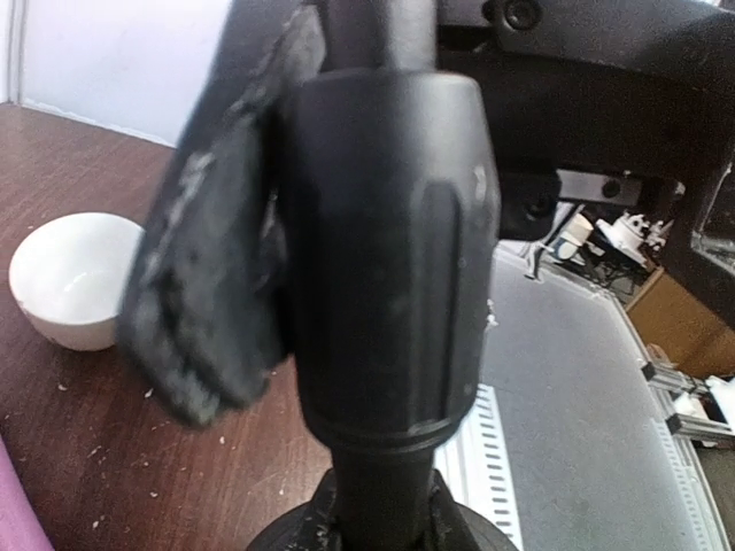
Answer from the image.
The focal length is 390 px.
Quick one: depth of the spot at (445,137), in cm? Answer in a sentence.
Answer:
From the lens, the spot at (445,137) is about 4.2 centimeters away.
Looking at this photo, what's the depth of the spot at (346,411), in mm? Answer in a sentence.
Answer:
From where the picture was taken, the spot at (346,411) is about 52 millimeters away.
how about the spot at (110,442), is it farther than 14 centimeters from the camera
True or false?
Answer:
True
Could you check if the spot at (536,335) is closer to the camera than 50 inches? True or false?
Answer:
True
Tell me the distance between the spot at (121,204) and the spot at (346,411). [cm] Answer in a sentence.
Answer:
The spot at (346,411) lies at a distance from the spot at (121,204) of about 43.0 centimeters.
